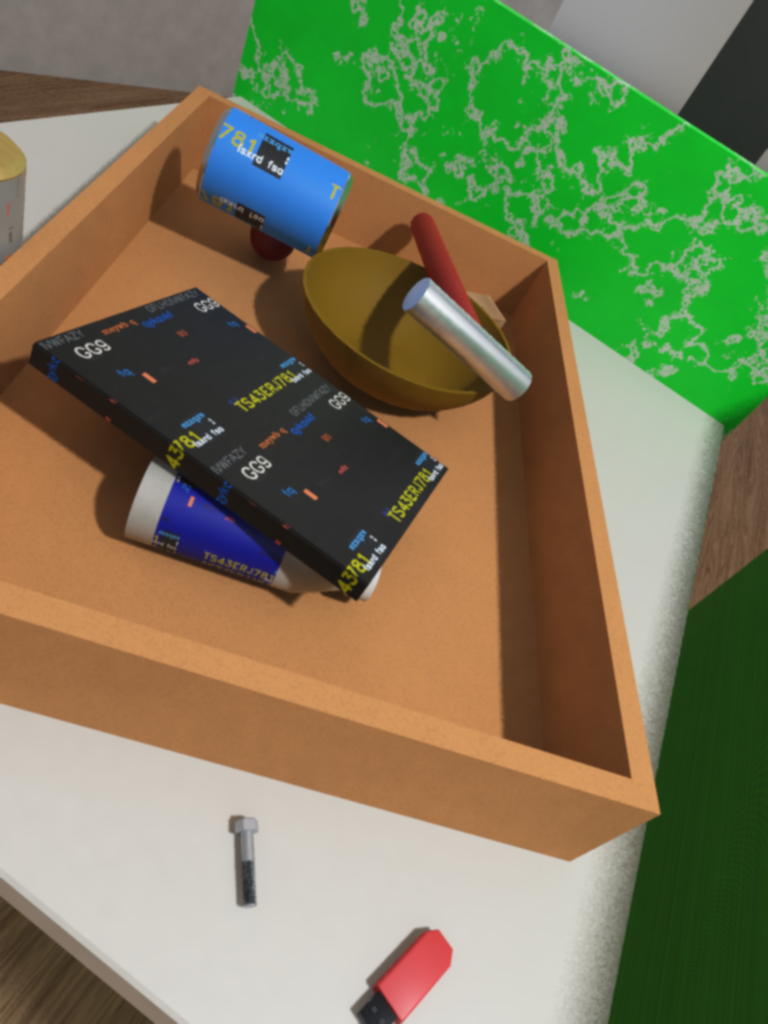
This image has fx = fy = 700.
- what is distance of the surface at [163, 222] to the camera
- 62.5 centimeters.
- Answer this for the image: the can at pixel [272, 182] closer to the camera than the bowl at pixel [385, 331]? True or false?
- True.
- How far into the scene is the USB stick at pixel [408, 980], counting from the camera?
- 30.3 centimeters.
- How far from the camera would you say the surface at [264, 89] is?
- 88.0 centimeters.
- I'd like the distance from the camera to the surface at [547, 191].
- 79.4 centimeters.
